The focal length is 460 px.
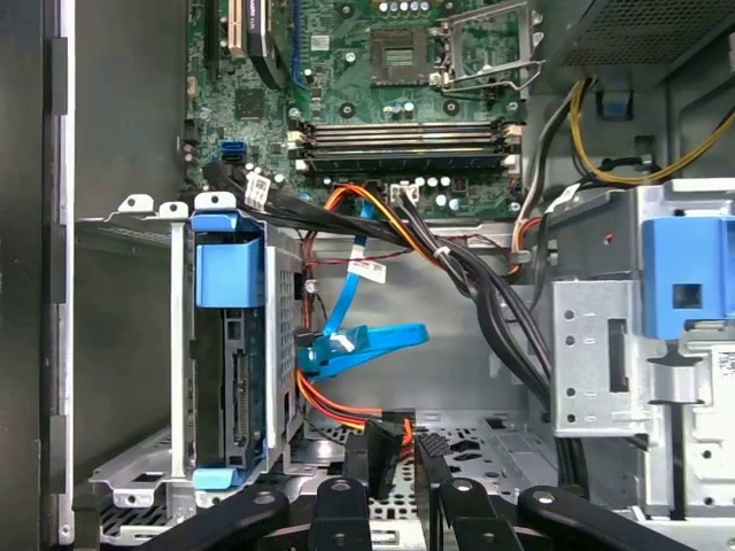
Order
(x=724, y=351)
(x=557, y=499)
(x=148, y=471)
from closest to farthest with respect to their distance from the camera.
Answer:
(x=557, y=499) < (x=724, y=351) < (x=148, y=471)

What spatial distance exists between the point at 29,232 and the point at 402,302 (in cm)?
23.3

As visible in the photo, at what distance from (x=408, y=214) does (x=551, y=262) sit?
0.292 ft

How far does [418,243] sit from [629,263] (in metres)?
0.115

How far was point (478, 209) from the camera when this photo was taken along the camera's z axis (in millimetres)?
324

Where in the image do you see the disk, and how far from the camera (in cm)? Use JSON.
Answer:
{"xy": [236, 379], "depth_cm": 19.2}

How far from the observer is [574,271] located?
0.789 ft

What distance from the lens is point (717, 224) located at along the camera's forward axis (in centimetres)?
16.6

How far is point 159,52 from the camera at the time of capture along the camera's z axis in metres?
0.296

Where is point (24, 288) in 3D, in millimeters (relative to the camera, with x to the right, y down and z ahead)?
(-132, 3, 175)

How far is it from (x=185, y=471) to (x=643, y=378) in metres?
0.189

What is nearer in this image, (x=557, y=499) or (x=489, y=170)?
(x=557, y=499)

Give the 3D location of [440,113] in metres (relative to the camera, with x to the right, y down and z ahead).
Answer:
(0.054, -0.120, 0.326)

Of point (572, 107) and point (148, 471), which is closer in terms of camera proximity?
point (148, 471)

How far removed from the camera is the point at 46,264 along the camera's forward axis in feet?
0.583

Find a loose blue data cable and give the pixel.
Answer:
[358,339]

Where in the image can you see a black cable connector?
(391,440)

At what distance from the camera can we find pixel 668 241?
16.7 centimetres

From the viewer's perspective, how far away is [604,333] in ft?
0.576

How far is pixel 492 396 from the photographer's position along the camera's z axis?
13.21 inches
